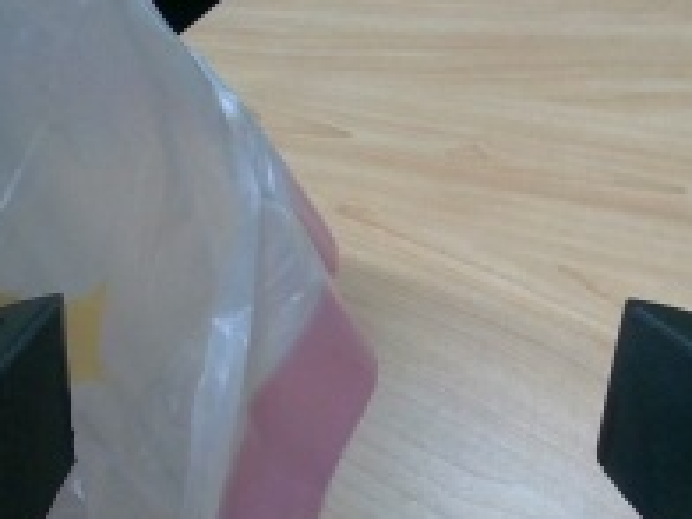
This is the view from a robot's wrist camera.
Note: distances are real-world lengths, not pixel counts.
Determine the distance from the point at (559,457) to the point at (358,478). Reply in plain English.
Just about 69 mm.
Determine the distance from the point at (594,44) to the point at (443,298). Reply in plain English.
Just about 191 mm.
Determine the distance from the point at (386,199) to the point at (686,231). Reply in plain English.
Just about 133 mm.
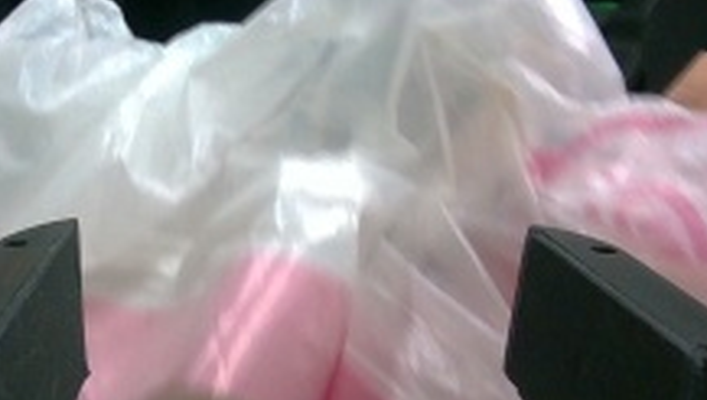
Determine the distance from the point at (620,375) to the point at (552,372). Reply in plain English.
Just about 14 mm.
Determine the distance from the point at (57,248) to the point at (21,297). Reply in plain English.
Just about 14 mm.
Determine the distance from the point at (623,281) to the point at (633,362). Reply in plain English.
Just about 11 mm.
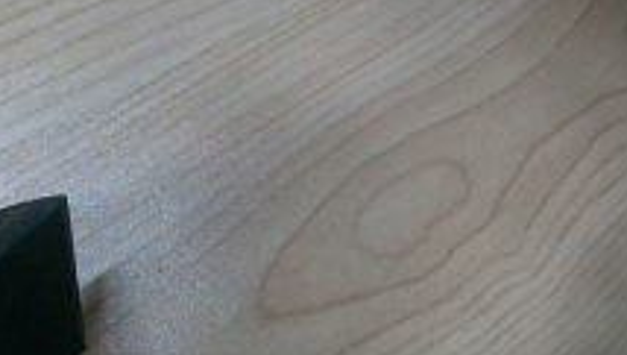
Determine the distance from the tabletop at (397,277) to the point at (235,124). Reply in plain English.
Just about 39 mm.
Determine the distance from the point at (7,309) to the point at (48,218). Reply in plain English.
Just about 13 mm.
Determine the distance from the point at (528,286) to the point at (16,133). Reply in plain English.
Just about 92 mm.
